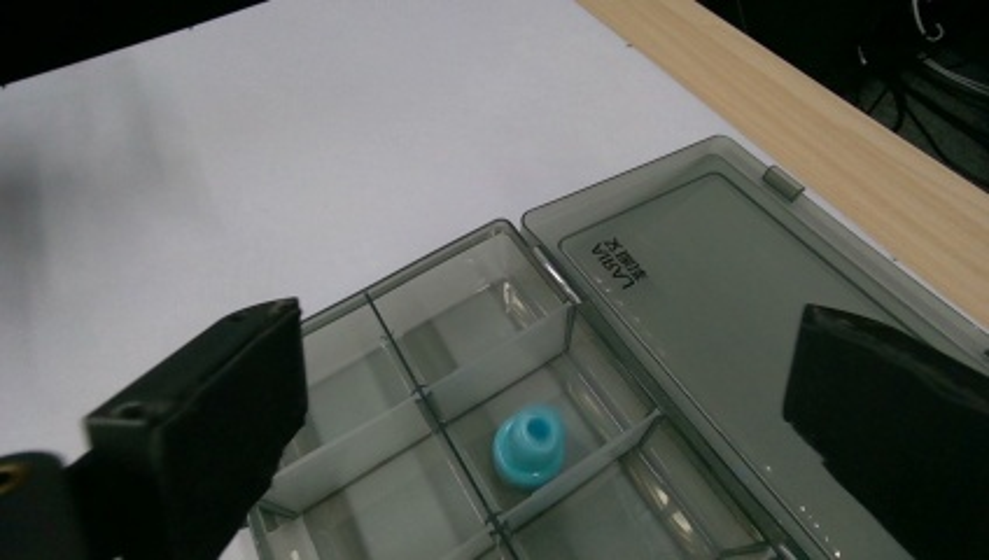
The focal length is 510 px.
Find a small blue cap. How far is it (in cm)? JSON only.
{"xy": [525, 446], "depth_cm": 16.5}
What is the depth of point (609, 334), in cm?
18.1
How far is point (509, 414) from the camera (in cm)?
20.7
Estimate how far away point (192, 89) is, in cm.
34.1
